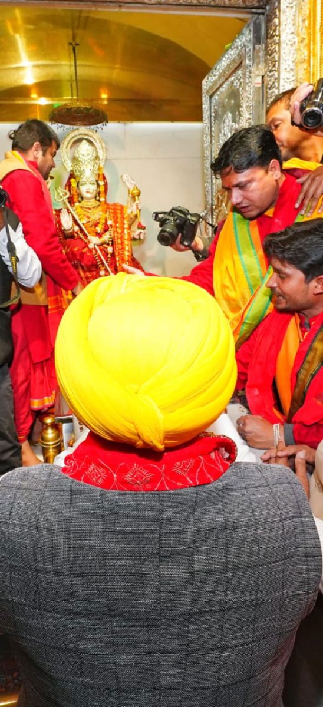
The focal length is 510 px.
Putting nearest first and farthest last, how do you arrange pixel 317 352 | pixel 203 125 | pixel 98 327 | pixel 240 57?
pixel 98 327
pixel 317 352
pixel 240 57
pixel 203 125

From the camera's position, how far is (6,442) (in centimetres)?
209

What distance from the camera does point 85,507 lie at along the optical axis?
23.1 inches

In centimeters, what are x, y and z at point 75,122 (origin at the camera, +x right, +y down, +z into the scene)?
(-71, -192, 427)

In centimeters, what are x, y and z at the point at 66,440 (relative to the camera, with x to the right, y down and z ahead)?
(-42, 39, 226)

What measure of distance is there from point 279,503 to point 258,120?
10.1 ft

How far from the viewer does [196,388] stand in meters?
0.58

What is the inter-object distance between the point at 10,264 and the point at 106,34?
3.50 meters

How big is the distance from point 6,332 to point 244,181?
1.09 meters

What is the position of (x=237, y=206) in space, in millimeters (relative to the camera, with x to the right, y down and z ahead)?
(296, -571, 1985)

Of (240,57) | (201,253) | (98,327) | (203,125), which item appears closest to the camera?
(98,327)

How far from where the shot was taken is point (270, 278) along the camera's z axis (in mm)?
1717

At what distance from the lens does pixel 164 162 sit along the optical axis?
5109mm

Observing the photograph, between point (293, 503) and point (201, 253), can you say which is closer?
point (293, 503)

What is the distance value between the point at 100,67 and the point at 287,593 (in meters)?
5.07

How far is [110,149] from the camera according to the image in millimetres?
4938

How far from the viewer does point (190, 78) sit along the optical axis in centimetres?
479

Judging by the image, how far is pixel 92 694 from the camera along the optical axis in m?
0.64

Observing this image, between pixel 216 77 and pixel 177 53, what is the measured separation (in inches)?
46.9

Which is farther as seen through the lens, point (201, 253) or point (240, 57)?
point (240, 57)

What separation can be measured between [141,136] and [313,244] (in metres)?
3.93

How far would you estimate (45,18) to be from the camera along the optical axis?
422cm

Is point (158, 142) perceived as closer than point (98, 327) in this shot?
No
